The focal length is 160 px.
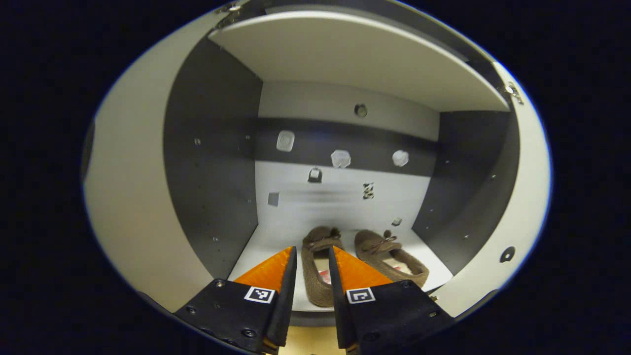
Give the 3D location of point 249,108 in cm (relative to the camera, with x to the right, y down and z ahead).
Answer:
(-13.4, -16.4, 26.6)

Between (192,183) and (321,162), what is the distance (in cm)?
27.6

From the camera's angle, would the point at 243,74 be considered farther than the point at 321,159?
No

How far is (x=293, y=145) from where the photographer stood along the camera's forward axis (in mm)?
347

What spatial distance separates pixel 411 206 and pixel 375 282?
413mm

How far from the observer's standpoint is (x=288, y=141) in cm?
34.4

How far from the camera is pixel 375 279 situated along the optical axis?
79 mm

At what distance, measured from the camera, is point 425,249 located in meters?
0.31

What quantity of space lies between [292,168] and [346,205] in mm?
175

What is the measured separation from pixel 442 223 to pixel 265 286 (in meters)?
0.43

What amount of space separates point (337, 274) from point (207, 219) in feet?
0.61

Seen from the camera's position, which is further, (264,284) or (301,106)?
(301,106)

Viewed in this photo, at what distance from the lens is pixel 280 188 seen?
0.38 meters

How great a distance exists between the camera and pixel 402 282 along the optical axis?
0.06m

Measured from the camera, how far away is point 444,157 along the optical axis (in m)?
0.31

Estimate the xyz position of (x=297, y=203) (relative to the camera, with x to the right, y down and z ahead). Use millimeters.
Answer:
(-48, 70, 396)

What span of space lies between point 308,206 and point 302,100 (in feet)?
0.96

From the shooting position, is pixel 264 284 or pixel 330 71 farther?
pixel 330 71

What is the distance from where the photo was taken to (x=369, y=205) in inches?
15.78

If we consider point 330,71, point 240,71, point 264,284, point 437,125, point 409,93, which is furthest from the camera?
point 437,125

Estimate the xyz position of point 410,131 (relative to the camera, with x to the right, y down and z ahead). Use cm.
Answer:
(24.6, -14.2, 33.6)

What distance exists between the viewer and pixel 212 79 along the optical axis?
12.6 centimetres

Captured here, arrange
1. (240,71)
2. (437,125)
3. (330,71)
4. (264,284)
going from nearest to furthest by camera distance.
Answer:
(264,284), (240,71), (330,71), (437,125)
